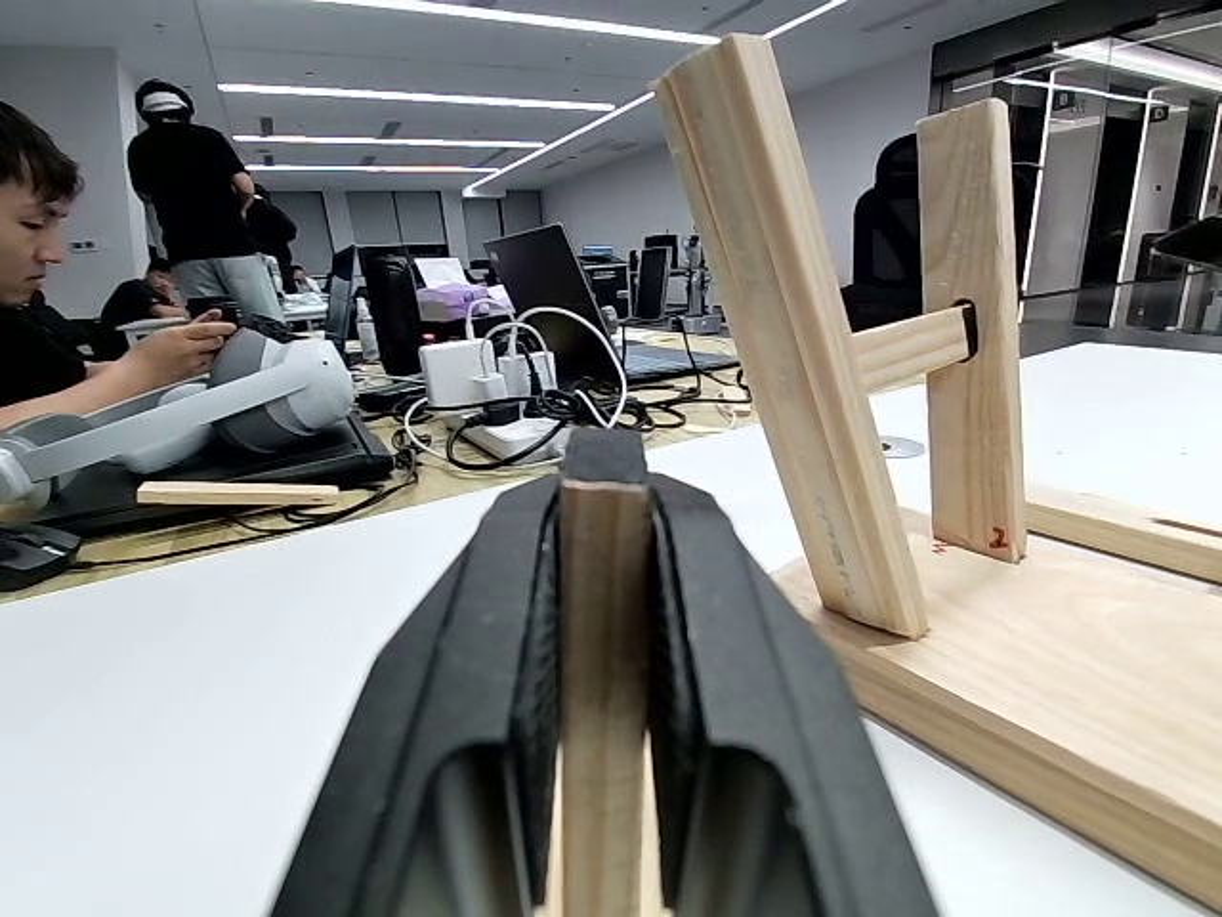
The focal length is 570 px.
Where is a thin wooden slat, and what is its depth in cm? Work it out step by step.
Location: (969, 262)
Endpoints: (962, 106), (980, 553)
Apparent size = √((980 − 962)² + (553 − 106)²) = 447 px
True size ≈ 18.4 cm
Distance from the camera = focal length × true size / apparent size = 570 × 18.4 / 447 = 23.5 cm
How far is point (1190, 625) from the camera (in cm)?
19.9
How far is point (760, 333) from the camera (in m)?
0.185
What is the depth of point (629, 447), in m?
0.093
